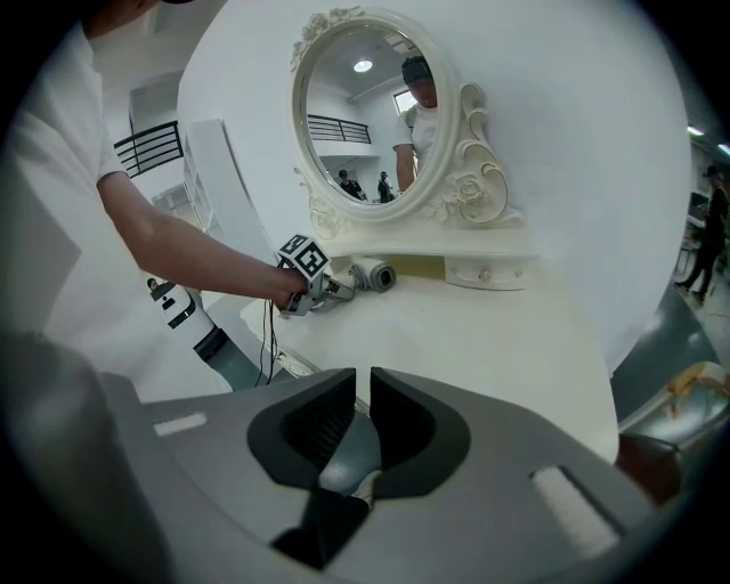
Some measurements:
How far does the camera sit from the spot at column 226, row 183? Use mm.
About 838mm.

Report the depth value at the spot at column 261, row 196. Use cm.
87.3cm from the camera.

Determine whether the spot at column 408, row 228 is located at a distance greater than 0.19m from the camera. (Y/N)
Y.

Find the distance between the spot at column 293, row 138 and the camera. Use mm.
About 468mm from the camera.

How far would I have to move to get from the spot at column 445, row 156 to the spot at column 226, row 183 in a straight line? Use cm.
Around 127.5cm.

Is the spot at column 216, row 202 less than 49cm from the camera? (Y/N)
N.

